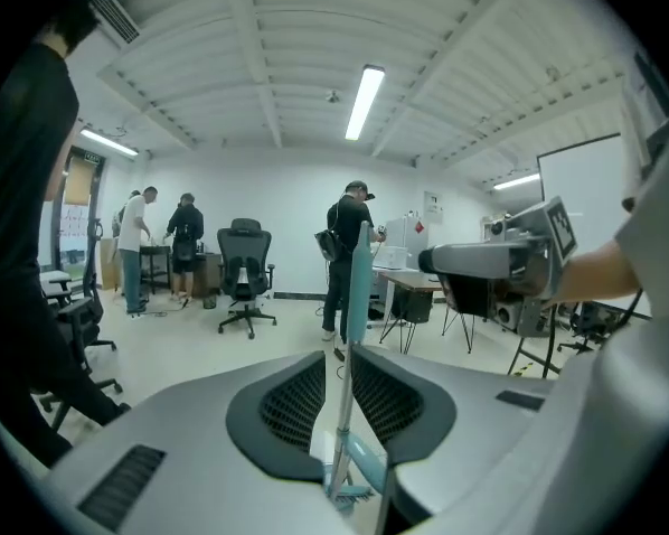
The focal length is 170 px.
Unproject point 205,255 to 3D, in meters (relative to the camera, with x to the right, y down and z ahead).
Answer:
(-1.952, -0.173, 2.191)

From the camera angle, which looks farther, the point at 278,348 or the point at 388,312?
the point at 388,312

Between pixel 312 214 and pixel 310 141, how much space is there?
1379 millimetres

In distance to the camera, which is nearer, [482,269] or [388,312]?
[482,269]

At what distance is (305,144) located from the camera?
2.60m

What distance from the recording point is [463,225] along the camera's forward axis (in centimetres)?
303.8

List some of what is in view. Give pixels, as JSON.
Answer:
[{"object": "thin teal handle", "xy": [357, 308]}]

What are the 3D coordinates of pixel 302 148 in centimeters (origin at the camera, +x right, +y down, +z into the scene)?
(-57.3, -211.8, 259.9)

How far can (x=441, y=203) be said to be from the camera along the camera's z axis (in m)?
2.91

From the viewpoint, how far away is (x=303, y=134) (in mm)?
2439

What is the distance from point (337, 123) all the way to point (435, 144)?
1.76 metres

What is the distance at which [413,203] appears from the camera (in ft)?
9.60

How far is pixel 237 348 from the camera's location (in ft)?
4.41

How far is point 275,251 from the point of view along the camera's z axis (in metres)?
2.76

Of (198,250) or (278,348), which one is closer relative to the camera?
(278,348)

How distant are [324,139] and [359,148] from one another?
0.66 m

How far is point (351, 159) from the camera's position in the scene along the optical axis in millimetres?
2723

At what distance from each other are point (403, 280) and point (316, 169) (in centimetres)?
242.4
